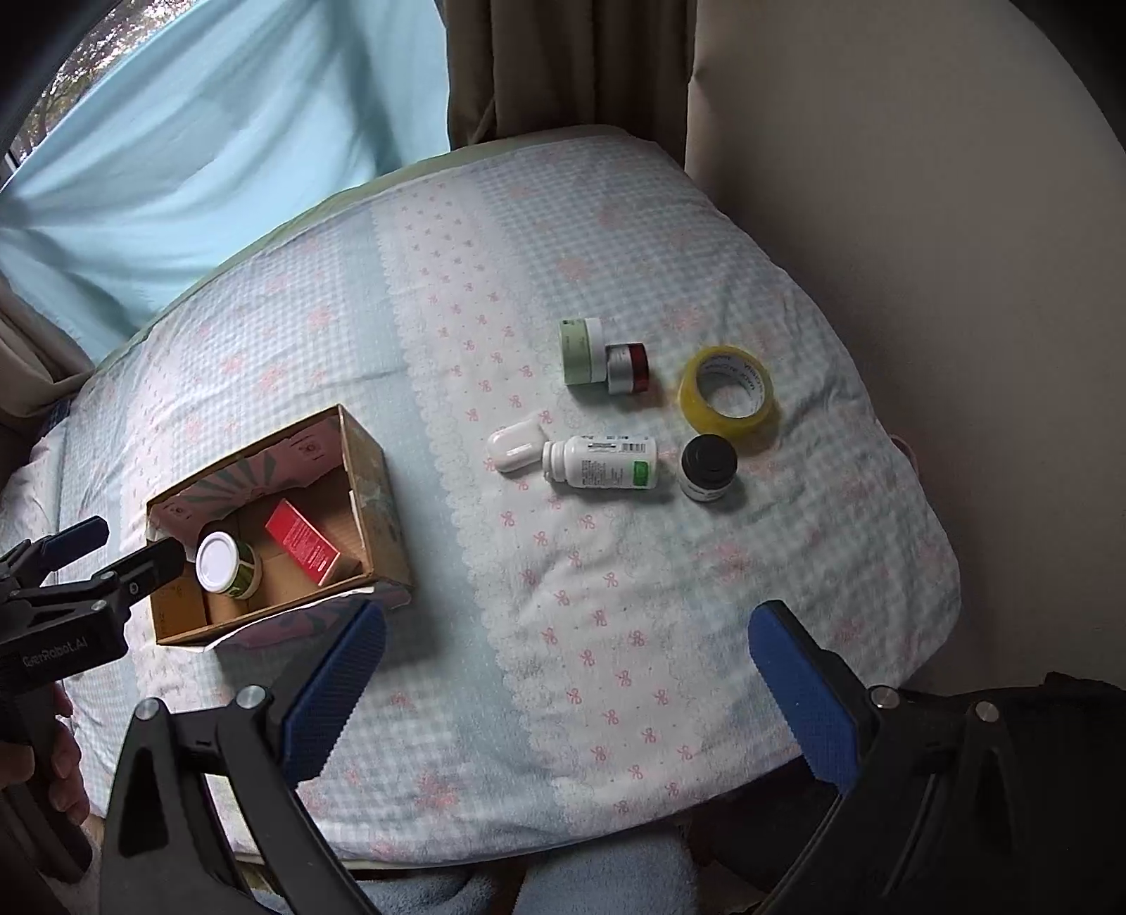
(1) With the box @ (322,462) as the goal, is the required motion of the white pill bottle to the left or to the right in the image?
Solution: Left.
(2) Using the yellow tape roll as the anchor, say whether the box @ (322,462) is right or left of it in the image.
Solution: Left.
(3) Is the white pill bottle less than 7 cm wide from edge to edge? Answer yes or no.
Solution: Yes.
